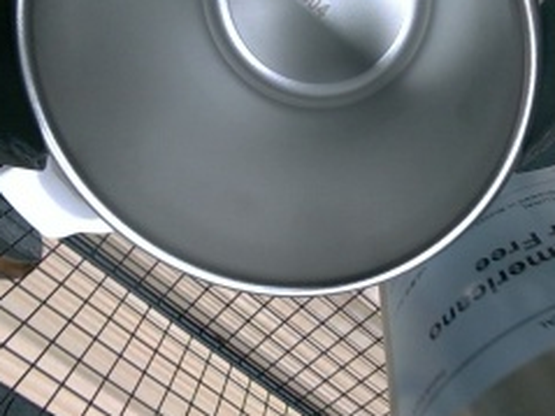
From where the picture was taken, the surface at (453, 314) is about 89 mm away.
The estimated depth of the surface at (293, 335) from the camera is 260 mm.
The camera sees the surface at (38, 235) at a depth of 262 mm.
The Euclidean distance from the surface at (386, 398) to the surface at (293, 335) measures 65 mm.
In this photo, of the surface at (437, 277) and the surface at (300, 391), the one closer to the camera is the surface at (437, 277).
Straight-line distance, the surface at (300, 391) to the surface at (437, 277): 201 mm.
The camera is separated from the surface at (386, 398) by 273 mm.
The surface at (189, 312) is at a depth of 262 mm.
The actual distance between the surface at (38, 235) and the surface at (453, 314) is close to 228 mm.
